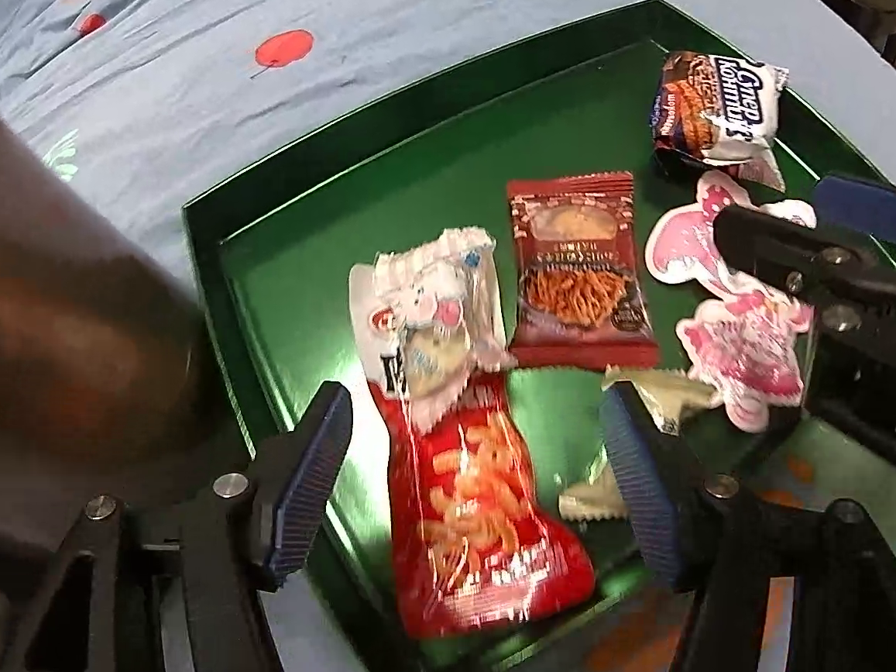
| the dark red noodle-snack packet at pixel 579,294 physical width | 47 mm |
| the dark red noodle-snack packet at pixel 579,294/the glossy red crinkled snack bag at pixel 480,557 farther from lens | the dark red noodle-snack packet |
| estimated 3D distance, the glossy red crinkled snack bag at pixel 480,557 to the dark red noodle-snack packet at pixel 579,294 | 101 mm |
